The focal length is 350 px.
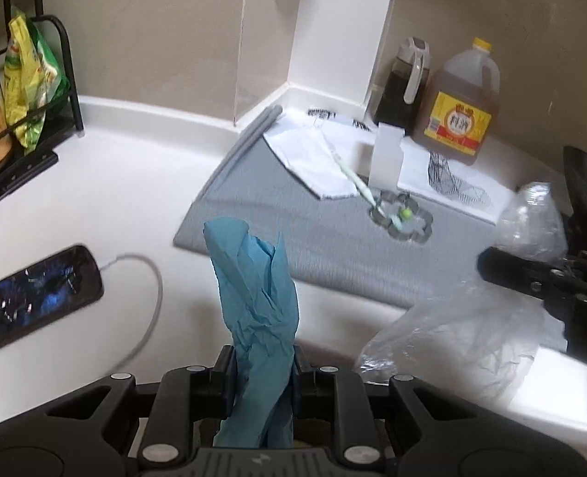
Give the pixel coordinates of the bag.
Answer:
(471, 336)

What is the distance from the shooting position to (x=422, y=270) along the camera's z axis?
0.378 meters

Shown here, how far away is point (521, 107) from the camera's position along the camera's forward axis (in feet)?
1.945

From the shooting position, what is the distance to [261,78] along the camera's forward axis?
0.467m

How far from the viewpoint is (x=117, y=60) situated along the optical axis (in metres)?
0.409

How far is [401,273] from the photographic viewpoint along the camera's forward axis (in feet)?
1.199

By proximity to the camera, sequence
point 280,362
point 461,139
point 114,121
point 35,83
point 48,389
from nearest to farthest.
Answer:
point 280,362, point 48,389, point 35,83, point 114,121, point 461,139

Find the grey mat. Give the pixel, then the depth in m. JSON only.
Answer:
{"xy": [319, 239], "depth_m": 0.370}

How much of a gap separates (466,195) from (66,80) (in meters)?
0.662

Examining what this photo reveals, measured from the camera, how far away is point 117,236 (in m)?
0.348

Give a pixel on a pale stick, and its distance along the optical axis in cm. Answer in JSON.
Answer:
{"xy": [358, 184], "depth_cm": 46.6}

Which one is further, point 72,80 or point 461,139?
point 461,139

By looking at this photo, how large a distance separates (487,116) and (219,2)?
0.499 m

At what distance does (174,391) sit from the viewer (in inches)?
3.13

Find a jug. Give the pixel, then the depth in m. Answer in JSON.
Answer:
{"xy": [459, 105], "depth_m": 0.550}

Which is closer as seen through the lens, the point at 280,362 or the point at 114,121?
the point at 280,362

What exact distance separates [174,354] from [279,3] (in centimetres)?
47.1

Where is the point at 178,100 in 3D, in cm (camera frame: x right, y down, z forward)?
(-15.8, -19.9, 43.8)

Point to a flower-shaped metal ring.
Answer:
[402, 218]

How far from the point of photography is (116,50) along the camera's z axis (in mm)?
397

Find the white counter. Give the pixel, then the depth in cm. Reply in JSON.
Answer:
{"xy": [125, 202], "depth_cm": 38.6}

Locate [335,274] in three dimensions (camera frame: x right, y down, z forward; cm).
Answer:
(4.2, 3.6, 34.2)

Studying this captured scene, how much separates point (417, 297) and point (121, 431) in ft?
1.079
